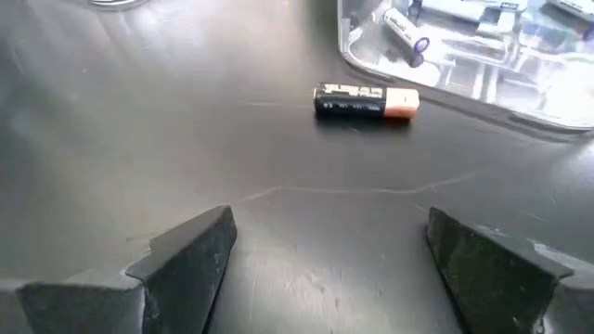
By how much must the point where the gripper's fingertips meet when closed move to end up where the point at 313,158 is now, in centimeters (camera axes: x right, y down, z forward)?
(-0.4, -2.2, 1.8)

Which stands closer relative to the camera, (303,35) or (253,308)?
(253,308)

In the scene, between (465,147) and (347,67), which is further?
(347,67)

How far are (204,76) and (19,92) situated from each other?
0.331 feet

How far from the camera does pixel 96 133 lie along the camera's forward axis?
14.0 cm

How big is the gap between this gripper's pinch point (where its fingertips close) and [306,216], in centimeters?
0.7

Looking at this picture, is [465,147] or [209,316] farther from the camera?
[465,147]

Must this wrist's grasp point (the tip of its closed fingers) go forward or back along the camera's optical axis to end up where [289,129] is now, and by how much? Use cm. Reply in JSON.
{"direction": "forward", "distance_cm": 2.8}

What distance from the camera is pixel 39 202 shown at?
4.61 inches

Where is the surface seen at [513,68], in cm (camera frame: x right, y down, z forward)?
(11.3, -5.2, 15.5)

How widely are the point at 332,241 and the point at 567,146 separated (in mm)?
109

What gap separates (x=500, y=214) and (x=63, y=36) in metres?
0.269

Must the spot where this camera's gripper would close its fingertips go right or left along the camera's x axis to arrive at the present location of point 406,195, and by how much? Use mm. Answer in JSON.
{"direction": "right", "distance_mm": 31}

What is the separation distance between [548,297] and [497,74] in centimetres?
12.9

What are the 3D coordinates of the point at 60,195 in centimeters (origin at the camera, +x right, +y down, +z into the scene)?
(-9.4, 1.1, 11.9)

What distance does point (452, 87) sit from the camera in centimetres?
14.8

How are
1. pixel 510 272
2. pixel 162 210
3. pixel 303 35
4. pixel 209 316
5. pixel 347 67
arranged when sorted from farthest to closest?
pixel 303 35 → pixel 347 67 → pixel 162 210 → pixel 209 316 → pixel 510 272

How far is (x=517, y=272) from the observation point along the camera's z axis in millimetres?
68

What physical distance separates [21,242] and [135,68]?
0.106 m

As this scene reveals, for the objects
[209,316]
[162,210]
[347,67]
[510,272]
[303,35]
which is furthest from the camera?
[303,35]

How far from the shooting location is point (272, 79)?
15.9 cm

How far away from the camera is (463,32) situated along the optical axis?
0.582 feet

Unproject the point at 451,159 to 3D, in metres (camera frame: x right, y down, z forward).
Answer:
(0.064, -0.003, 0.124)

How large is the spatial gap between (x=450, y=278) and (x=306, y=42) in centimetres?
14.7

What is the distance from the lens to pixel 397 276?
9.7 centimetres

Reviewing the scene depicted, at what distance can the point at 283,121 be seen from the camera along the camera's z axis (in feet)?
0.462

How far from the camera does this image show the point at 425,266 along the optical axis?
9.8 cm
